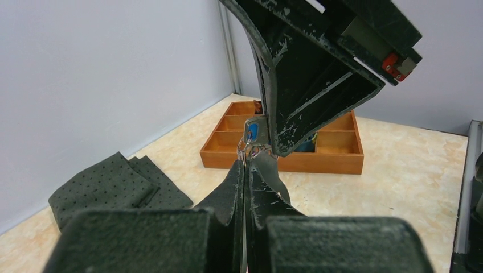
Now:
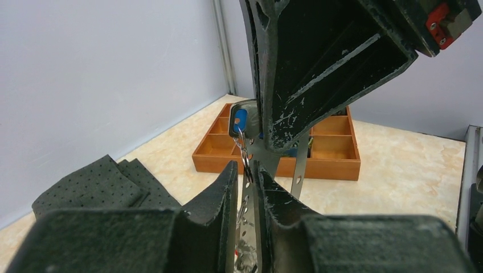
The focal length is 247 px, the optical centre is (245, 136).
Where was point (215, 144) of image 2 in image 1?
[222, 141]
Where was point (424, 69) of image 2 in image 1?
[425, 65]
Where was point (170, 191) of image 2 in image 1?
[179, 186]
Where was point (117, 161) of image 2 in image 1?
[128, 158]
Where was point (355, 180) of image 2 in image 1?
[359, 173]
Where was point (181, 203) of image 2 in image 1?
[191, 198]
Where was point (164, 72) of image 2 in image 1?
[172, 72]
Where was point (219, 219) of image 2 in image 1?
on the gripper
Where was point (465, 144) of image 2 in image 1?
[467, 138]
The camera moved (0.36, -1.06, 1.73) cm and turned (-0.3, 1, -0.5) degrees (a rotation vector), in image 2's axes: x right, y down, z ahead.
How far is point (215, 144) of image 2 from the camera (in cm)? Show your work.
In image 1: (222, 141)
Lens distortion: small
Corrected for the turn = (222, 141) rotated by (0.3, -1, 0.5) degrees = (218, 139)
Parallax in y = 139 - 144 = -5 px, too small to triangulate
Estimated depth ≈ 62.4 cm
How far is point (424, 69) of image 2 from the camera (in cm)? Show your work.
In image 1: (425, 65)
Lens distortion: small
Corrected for the turn = (425, 65) rotated by (0.3, -1, 0.5) degrees = (419, 66)
Parallax in x = 419 - 424 = -5 px, too small to triangulate
Estimated depth ≈ 55.8 cm
